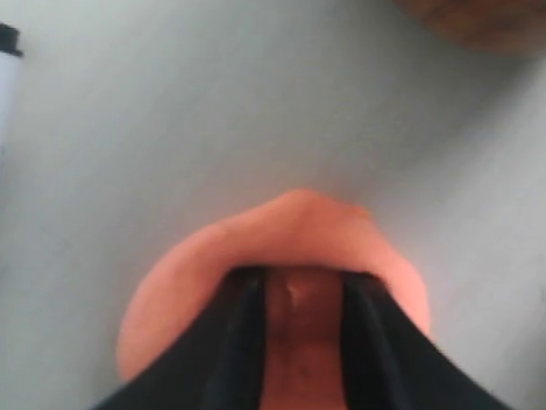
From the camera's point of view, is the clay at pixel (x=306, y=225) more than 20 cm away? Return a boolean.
False

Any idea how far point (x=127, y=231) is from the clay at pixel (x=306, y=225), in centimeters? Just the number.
3.4

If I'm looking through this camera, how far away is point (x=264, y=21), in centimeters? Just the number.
10.5

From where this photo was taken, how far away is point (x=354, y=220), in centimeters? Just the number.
11.0

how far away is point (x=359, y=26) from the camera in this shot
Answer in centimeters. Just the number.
10.5

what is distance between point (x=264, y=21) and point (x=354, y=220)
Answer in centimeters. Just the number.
4.1

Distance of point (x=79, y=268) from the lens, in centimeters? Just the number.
11.3

